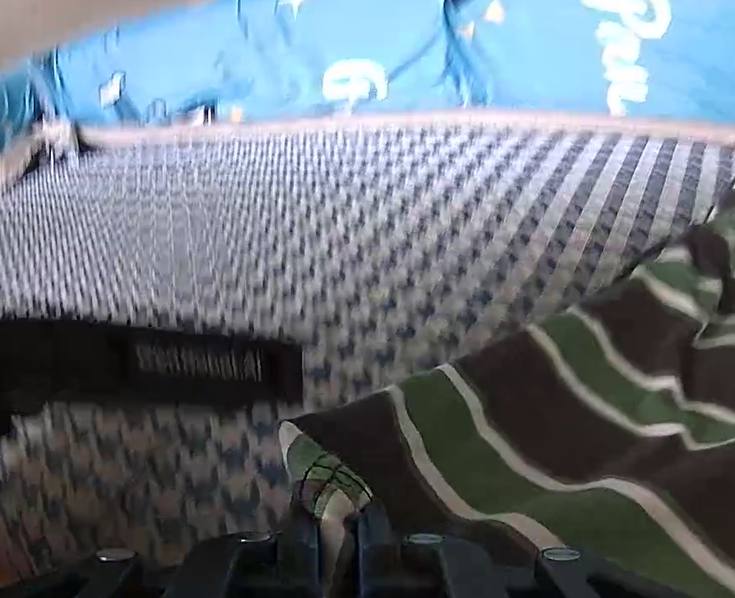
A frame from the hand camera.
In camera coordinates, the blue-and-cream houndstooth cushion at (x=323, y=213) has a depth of 0.434 m.
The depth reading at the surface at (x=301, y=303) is 0.341 m.
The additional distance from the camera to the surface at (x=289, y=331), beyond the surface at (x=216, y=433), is 0.064 m.
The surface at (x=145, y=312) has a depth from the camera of 0.371 m.
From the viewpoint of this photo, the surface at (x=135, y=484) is 0.241 m away.
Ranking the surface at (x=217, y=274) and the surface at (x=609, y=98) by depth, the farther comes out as the surface at (x=609, y=98).
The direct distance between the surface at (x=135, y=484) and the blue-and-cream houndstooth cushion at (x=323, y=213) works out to 0.245 m.
